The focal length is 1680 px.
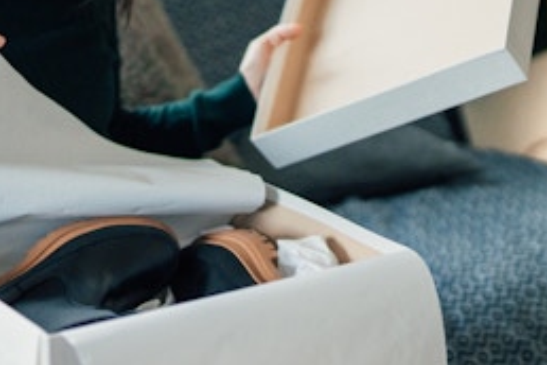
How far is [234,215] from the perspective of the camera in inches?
61.4

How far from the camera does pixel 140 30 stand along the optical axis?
210 cm

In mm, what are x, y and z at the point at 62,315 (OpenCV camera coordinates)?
(-174, 109, 1387)

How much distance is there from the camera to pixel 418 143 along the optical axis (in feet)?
7.37

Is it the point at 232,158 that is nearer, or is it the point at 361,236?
the point at 361,236

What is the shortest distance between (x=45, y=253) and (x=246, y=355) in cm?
30

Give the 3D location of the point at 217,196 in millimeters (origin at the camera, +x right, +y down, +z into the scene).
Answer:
(-50, 12, 1503)

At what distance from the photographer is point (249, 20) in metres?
2.32

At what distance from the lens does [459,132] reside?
8.32 ft

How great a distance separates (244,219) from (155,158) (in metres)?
0.10

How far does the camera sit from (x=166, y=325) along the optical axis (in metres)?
1.16

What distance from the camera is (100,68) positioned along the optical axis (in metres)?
1.66

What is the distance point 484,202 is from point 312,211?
70 cm

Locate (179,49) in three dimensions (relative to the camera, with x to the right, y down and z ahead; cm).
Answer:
(-12, -17, 213)

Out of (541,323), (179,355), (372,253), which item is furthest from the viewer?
(541,323)

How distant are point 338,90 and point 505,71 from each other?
0.22m

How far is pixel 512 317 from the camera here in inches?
73.5

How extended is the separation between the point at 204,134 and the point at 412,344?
501 millimetres

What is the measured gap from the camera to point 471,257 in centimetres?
194

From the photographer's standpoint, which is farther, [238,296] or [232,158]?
[232,158]

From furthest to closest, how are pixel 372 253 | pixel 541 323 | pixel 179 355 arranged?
pixel 541 323 > pixel 372 253 > pixel 179 355

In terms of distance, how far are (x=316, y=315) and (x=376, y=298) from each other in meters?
0.07

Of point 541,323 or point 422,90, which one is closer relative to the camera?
point 422,90
